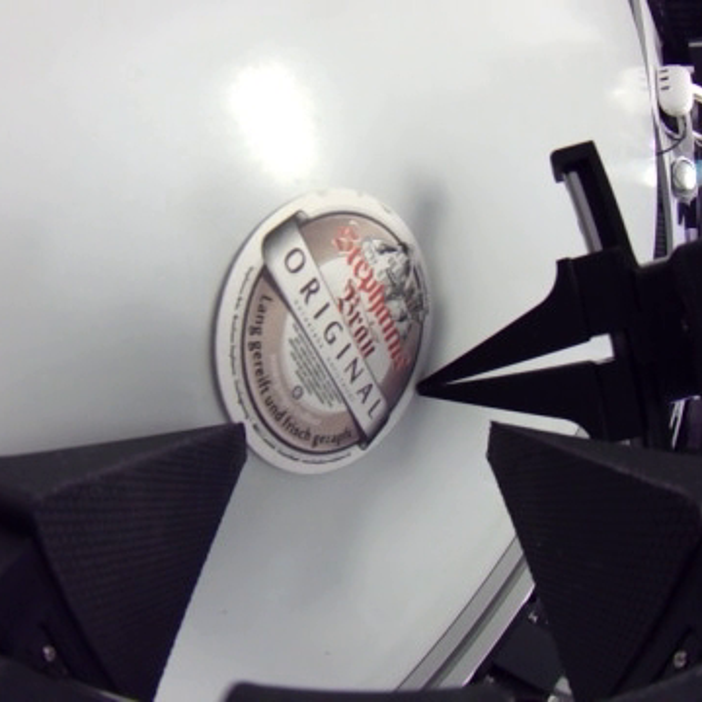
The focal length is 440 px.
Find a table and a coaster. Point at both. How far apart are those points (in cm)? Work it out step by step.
Table: pixel (55, 178), depth: about 8.3 cm
Coaster: pixel (316, 322), depth: about 14.2 cm
Difference across the image: about 6.8 cm
Depth difference = 14.2 - 8.3 = 5.9 cm
Total distance = sqrt(difference across the image^2 + depth difference^2) = sqrt(6.8^2 + 5.9^2) = 9.0 cm
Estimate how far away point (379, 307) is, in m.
0.161
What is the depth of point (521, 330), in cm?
15.4
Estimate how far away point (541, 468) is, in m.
0.081
